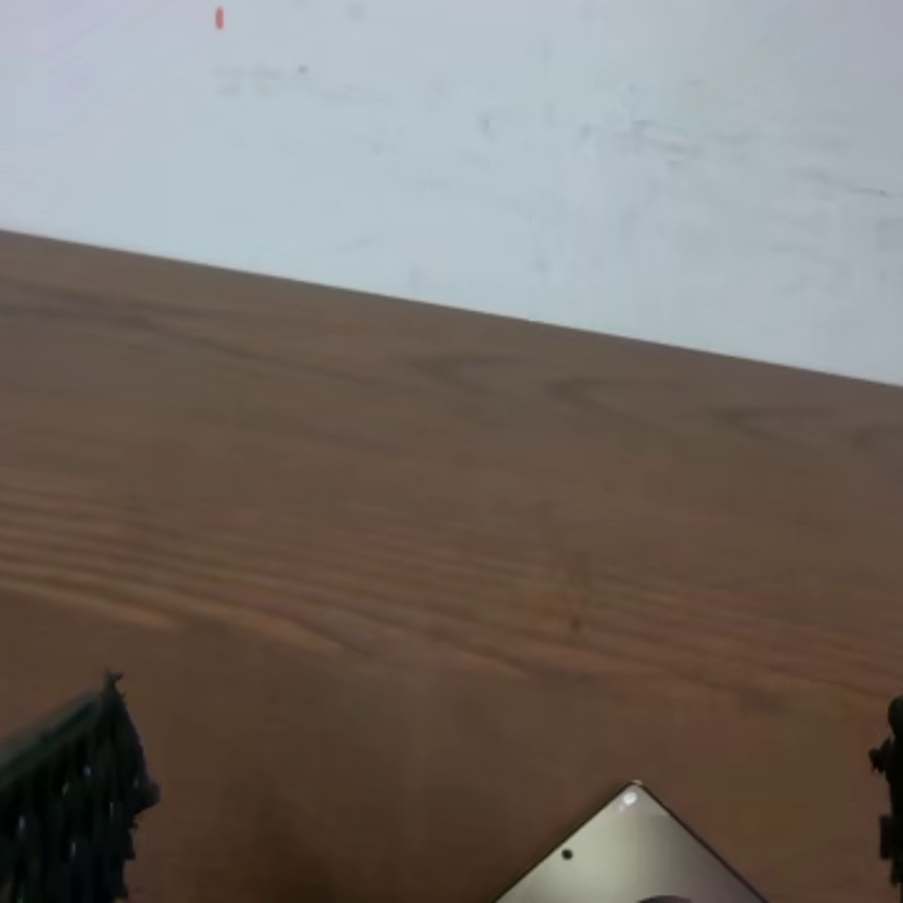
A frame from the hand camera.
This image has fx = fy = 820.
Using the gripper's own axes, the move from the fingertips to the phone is 3.1 cm to the right, 15.1 cm down and 9.8 cm forward.
